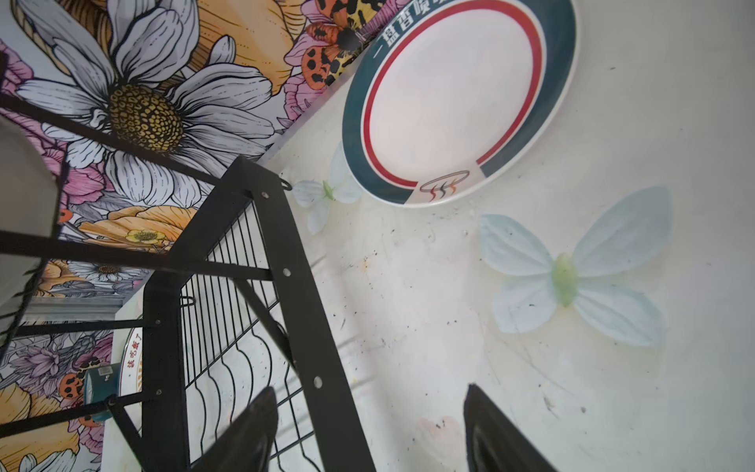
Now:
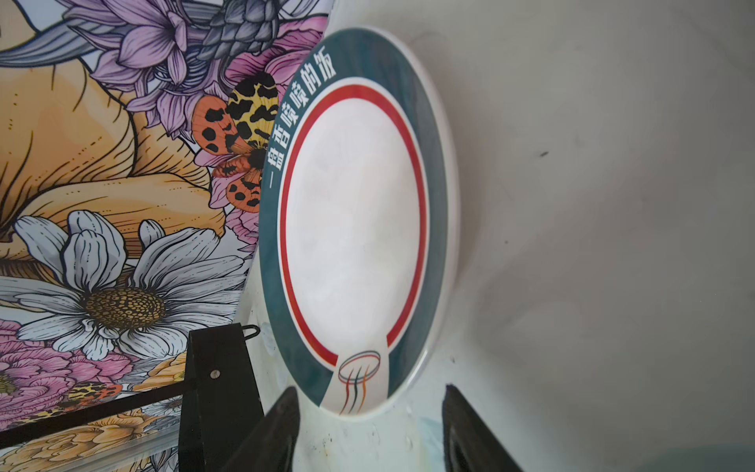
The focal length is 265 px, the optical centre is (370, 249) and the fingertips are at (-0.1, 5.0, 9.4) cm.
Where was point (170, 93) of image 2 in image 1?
out of view
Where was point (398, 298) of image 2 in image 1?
[493, 138]
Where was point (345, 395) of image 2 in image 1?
[430, 196]
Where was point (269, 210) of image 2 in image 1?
[364, 76]
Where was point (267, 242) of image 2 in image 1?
[354, 100]
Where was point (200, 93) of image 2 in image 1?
out of view
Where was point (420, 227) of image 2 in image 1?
[529, 90]
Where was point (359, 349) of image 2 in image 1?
[442, 174]
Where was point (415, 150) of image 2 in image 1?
[540, 45]
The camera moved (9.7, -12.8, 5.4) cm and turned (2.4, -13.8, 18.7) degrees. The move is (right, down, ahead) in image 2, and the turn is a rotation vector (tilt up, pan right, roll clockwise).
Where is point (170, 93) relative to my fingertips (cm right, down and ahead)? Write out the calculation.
Same point in image 1: out of view, so can't triangulate
Estimated depth ≈ 21.6 cm
Right of the camera ≈ -16.3 cm
Down from the camera ≈ -12.0 cm
Offset = (right, down, depth) - fingertips = (-16.3, -12.0, 21.6) - (-0.1, 5.0, 9.4) = (-16.2, -17.0, 12.2) cm
Between the fingers? no
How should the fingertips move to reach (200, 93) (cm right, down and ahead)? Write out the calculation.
Same point in image 1: out of view, so can't triangulate
Estimated depth ≈ 22.5 cm
Right of the camera ≈ -14.4 cm
Down from the camera ≈ -12.5 cm
Offset = (right, down, depth) - fingertips = (-14.4, -12.5, 22.5) - (-0.1, 5.0, 9.4) = (-14.3, -17.5, 13.1) cm
Between the fingers? no
